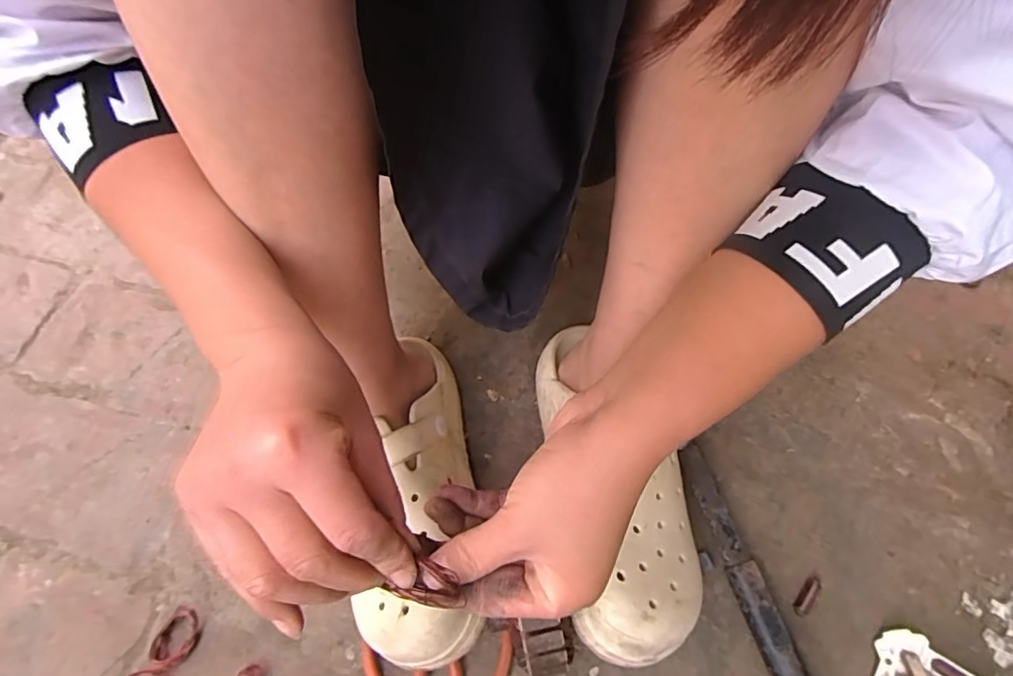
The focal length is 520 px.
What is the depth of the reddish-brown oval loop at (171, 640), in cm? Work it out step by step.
Edge pixels: (194, 609), (152, 664)
Real span ≈ 5.2 cm
Apparent span = √((194 - 152)² + (664 - 609)²) = 69 px
Distance from the camera = focal length · real span / apparent span = 520 · 5.2 / 69 = 39.2 cm
